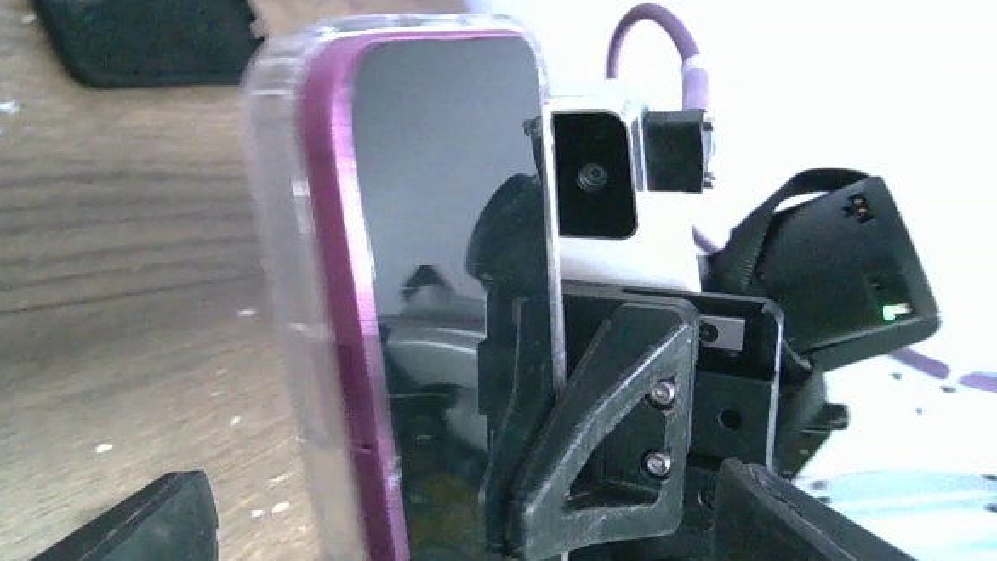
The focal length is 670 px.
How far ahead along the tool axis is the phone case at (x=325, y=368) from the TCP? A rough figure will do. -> ~1 cm.
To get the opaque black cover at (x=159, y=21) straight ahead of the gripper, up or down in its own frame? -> Up.
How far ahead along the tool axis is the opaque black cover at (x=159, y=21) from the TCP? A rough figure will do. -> ~33 cm.
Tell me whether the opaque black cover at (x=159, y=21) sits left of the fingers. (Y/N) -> Y.
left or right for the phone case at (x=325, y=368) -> Left.
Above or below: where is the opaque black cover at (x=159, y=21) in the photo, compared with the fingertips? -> Above.
